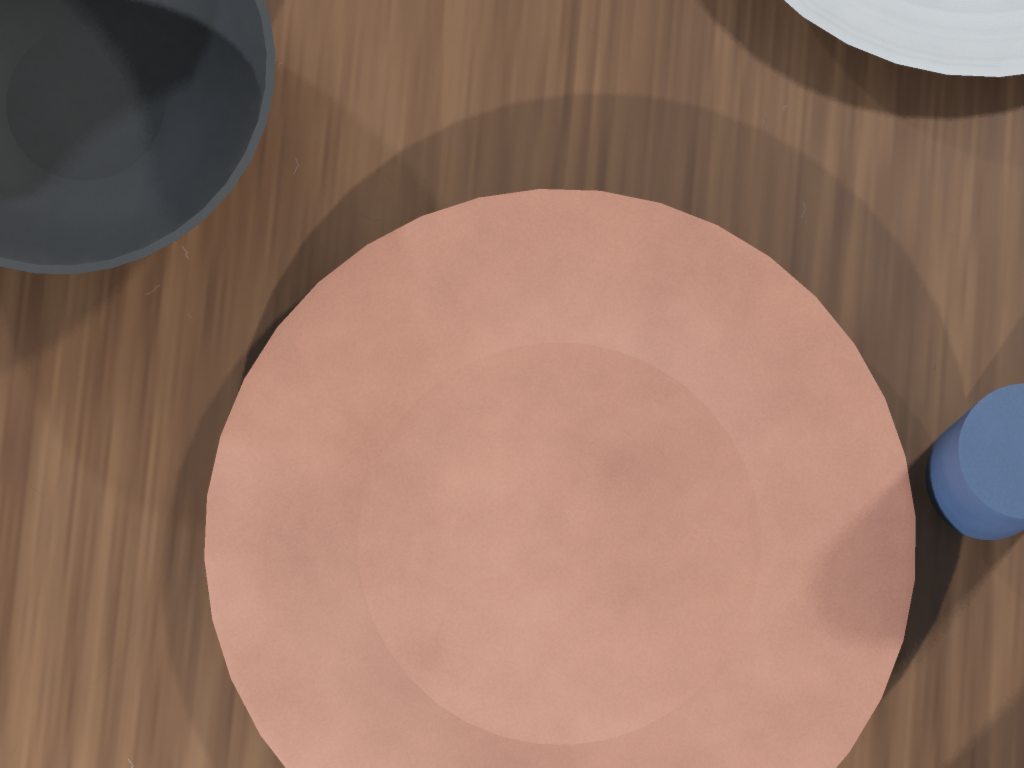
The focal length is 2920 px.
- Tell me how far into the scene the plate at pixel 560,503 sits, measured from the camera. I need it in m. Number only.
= 1.018
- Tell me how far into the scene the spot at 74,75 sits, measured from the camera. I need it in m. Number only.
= 1.040
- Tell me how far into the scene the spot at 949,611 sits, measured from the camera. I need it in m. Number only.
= 1.017
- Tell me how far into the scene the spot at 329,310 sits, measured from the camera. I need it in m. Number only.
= 1.015
